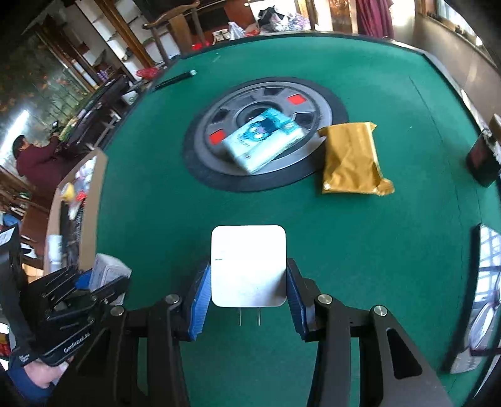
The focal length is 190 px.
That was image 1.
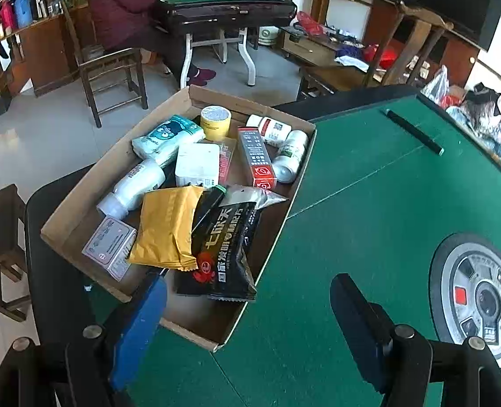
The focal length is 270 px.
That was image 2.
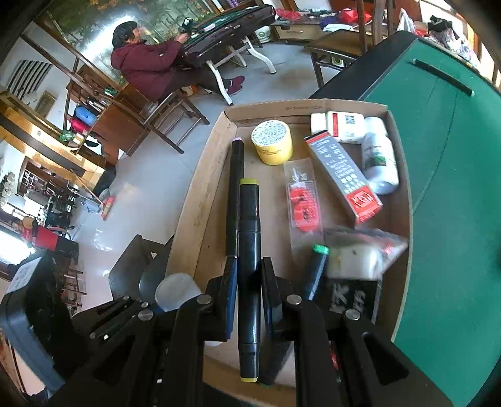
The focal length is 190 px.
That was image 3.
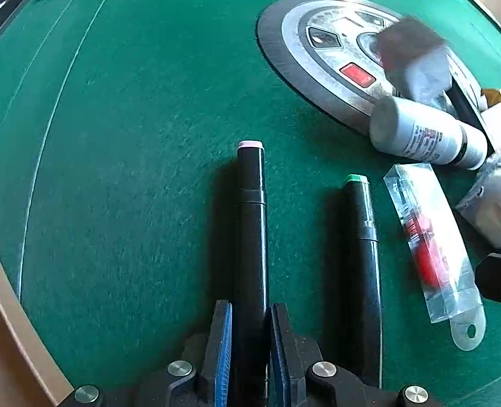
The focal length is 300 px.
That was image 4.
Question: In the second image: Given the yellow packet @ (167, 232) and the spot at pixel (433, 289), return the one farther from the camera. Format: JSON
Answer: {"answer": "spot at pixel (433, 289)"}

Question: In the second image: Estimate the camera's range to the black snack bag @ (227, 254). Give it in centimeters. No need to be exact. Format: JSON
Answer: {"answer_cm": 22}

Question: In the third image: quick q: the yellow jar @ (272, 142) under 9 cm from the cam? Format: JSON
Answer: {"answer": false}

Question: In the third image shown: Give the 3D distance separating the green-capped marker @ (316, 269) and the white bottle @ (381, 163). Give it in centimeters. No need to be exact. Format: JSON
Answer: {"answer_cm": 11}

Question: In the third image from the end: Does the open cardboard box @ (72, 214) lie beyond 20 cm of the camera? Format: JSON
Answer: {"answer": true}

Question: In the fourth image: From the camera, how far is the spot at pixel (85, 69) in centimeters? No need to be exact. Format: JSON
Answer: {"answer_cm": 19}

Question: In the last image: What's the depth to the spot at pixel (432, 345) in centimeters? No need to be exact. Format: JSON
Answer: {"answer_cm": 12}

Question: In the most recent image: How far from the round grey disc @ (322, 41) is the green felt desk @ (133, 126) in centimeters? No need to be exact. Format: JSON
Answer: {"answer_cm": 16}

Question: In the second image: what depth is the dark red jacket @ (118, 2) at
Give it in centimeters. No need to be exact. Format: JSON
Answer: {"answer_cm": 107}

